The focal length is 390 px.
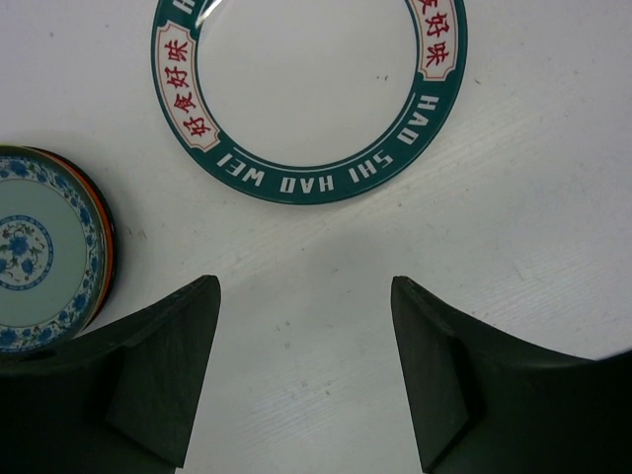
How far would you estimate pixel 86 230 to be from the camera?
10.33 inches

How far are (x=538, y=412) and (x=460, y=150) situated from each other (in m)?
0.24

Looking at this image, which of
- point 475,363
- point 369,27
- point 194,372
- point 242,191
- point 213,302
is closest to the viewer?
point 475,363

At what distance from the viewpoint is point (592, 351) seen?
263mm

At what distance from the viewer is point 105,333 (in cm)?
9.0

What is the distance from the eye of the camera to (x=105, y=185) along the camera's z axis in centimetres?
28.8

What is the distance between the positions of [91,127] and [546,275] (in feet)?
1.14

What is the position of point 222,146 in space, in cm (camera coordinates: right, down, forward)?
(-6.4, -6.4, 25.7)

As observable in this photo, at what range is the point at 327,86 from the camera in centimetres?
27.2

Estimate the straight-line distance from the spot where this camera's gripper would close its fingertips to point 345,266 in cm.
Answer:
12.8

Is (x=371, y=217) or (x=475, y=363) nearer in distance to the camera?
(x=475, y=363)

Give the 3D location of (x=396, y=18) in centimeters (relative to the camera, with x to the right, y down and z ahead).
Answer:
(5.4, -15.6, 26.6)

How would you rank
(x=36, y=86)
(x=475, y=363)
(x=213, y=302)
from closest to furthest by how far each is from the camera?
(x=475, y=363) < (x=213, y=302) < (x=36, y=86)

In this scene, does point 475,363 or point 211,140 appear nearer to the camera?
point 475,363

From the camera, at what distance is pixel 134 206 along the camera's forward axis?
0.939 ft

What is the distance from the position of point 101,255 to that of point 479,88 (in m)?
0.28

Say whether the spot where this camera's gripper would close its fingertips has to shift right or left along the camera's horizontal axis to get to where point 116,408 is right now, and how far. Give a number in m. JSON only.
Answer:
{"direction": "left", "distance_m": 0.034}

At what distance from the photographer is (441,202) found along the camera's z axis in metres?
0.27

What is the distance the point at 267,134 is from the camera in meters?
0.28

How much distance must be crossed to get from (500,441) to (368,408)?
229 millimetres

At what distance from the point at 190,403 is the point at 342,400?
0.18 metres

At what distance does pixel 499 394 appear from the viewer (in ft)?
0.20

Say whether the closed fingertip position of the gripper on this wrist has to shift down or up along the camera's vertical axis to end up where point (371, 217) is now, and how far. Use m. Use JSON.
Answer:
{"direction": "up", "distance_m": 0.034}

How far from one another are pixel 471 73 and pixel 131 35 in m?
0.25

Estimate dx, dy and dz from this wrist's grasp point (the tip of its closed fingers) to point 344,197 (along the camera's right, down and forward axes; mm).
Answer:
(22, -44, 94)

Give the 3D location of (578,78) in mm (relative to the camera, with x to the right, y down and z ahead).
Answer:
(176, -111, 258)
